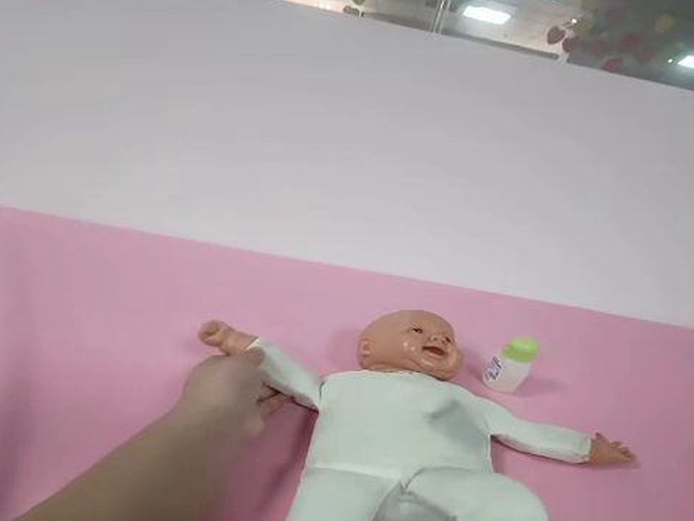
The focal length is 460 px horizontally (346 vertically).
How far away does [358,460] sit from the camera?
33.1 centimetres

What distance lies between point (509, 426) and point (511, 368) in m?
0.14

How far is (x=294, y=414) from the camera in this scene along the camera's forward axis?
43.4 centimetres

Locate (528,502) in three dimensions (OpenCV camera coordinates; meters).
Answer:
(0.115, 0.200, 0.248)

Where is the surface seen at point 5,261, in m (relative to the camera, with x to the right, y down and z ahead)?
(-0.480, 0.011, 0.699)

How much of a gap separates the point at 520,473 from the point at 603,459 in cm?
10.0

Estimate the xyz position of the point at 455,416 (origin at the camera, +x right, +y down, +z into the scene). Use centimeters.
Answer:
(10.2, 19.3, 39.7)

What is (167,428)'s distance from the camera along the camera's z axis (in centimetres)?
29.8

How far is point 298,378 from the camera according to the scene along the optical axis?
449mm

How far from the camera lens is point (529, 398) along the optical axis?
1.768ft

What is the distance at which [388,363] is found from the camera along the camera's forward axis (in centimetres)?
46.5

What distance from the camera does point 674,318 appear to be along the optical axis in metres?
1.05

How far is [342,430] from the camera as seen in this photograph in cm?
37.1

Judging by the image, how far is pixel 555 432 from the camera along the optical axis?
1.404 feet
